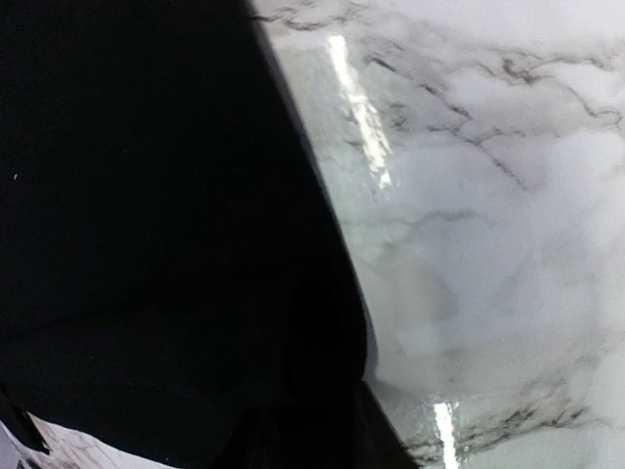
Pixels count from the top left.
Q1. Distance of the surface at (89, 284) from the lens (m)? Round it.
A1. 0.12

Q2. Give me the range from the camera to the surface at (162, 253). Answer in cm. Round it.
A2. 10

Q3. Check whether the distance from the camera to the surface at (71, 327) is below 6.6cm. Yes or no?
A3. no

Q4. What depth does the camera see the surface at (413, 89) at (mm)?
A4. 70

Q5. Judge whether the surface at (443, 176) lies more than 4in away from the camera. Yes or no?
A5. no

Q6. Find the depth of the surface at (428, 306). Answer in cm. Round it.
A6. 8

